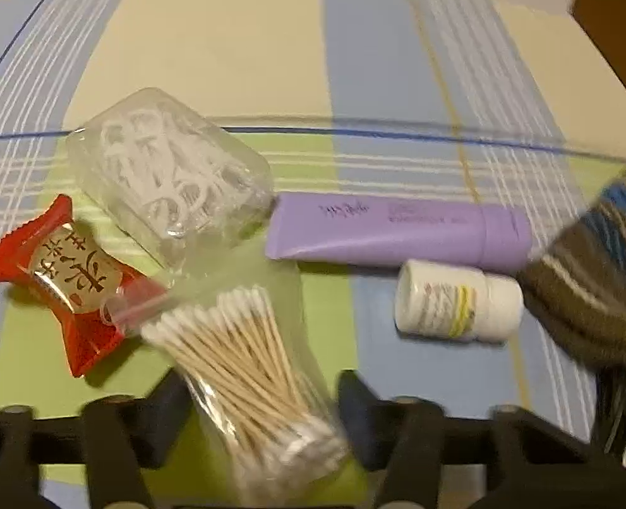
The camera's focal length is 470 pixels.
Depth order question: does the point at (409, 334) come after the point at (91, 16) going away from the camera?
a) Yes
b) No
b
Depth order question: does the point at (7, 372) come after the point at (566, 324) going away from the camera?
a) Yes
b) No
b
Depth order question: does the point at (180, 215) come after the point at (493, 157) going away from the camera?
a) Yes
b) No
b
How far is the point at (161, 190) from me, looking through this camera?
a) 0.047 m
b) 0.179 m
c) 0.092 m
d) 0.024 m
b
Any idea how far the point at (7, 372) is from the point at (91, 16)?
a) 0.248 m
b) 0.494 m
a
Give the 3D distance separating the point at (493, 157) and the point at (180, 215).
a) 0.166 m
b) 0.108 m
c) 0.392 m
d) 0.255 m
a
